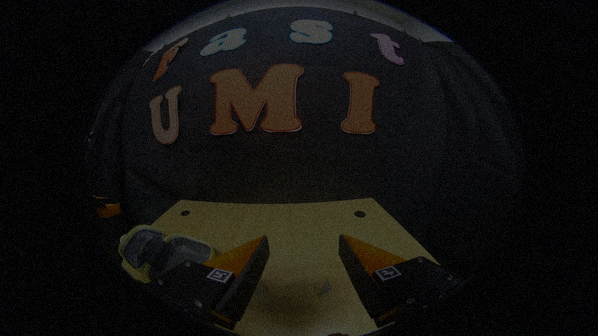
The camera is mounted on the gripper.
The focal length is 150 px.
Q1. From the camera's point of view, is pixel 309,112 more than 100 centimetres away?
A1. no

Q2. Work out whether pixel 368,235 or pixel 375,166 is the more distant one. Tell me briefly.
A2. Probably pixel 375,166.

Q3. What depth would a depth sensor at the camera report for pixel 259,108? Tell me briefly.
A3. I'd say 50.7 centimetres.

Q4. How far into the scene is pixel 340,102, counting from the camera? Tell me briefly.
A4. It's about 52.5 centimetres away.

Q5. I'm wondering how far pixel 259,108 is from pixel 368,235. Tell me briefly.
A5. Roughly 68.4 centimetres in a straight line.

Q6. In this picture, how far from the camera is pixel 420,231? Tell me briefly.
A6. That's 62.3 centimetres.

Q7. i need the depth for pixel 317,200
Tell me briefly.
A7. Roughly 74.0 centimetres from the viewpoint.

